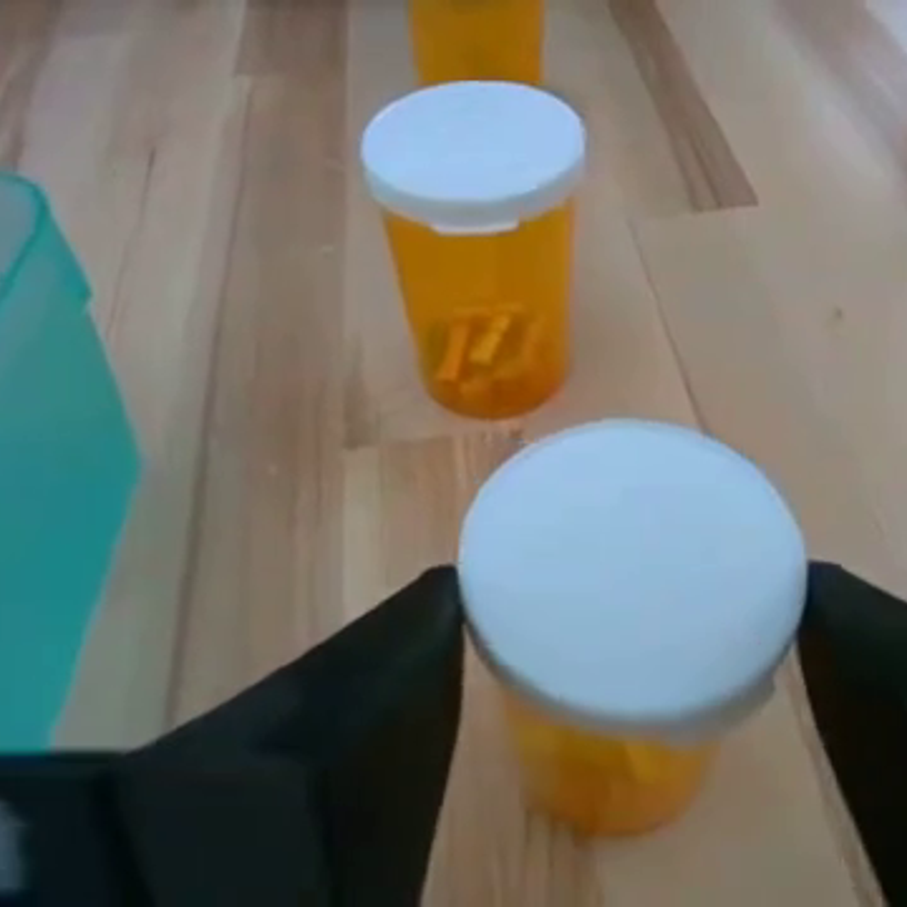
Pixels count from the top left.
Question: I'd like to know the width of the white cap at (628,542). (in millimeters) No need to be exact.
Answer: About 44 mm

